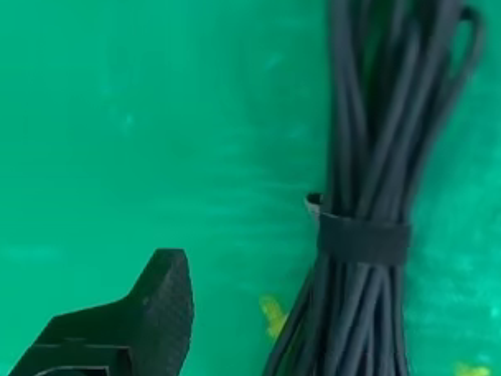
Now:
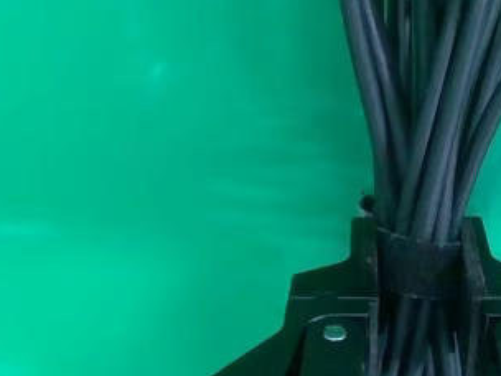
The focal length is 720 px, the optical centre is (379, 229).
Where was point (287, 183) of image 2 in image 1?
[235, 197]
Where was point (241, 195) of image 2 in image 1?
[201, 208]
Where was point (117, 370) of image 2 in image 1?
hidden
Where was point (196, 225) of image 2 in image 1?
[169, 234]
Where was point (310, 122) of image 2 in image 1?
[248, 148]
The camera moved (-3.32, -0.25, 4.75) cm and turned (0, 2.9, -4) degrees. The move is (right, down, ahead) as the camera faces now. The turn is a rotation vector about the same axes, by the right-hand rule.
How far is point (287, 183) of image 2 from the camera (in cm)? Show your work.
Match in image 1: (235, 197)
Lens distortion: small
Corrected for the turn = (235, 197) rotated by (0, -2.9, 4) degrees = (199, 185)
Shift in x = 199 − 287 = -88 px
Pixels from centre = 199 − 379 = -180 px
Depth = (focal length × move right − pixels from centre × move ahead) ÷ shift = (720 × (-3.32) − (-180) × 4.75) ÷ (-88) = (-2390.4 − (-855)) ÷ (-88) = -1535.4 ÷ (-88) = 17.4 cm
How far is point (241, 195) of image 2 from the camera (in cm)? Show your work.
Match in image 1: (201, 208)
Lens distortion: small
Corrected for the turn = (201, 208) rotated by (0, -2.9, 4) degrees = (164, 194)
Shift in x = 164 − 241 = -77 px
Pixels from centre = 164 − 379 = -215 px
Depth = (focal length × move right − pixels from centre × move ahead) ÷ shift = (720 × (-3.32) − (-215) × 4.75) ÷ (-77) = (-2390.4 − (-1021.25)) ÷ (-77) = -1369.15 ÷ (-77) = 17.8 cm
